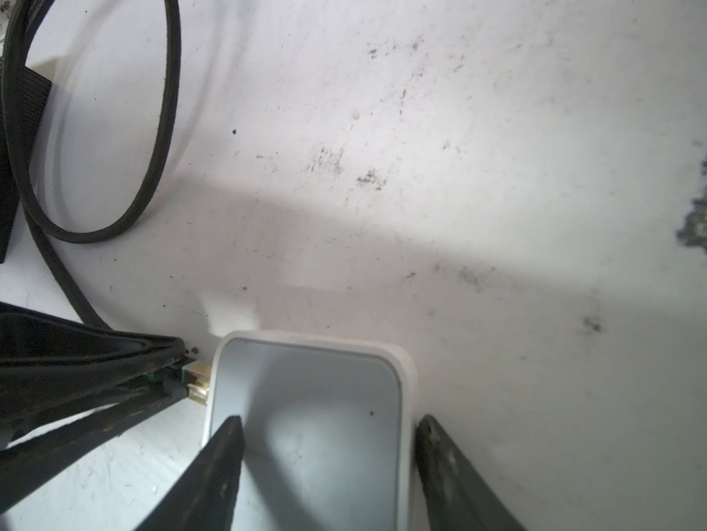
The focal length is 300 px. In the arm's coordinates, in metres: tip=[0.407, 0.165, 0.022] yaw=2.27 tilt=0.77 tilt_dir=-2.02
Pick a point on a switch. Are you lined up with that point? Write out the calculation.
Switch: pixel (321, 381)
Where the gripper would land, going straight down: (328, 431)
Error right in the picture ≈ 0.001 m
Error up in the picture ≈ 0.015 m
Picture right, in the arm's axes = (cos(yaw), sin(yaw)) = (cos(2.27), sin(2.27)) = (-0.644, 0.765)
Picture up, in the arm's axes = (-sin(yaw), cos(yaw)) = (-0.765, -0.644)
Move = error right × picture right + error up × picture up = 0.001 × (-0.644, 0.765) + 0.015 × (-0.765, -0.644) = (-0.012, -0.009) m
Goal = tip + move = (0.407, 0.165) + (-0.012, -0.009) = (0.395, 0.156) m
Distance to move = √((-0.012)² + (-0.009)²) = 0.015 m
Lined up (within 0.02 m)? 0.015 < 0.02, so yes
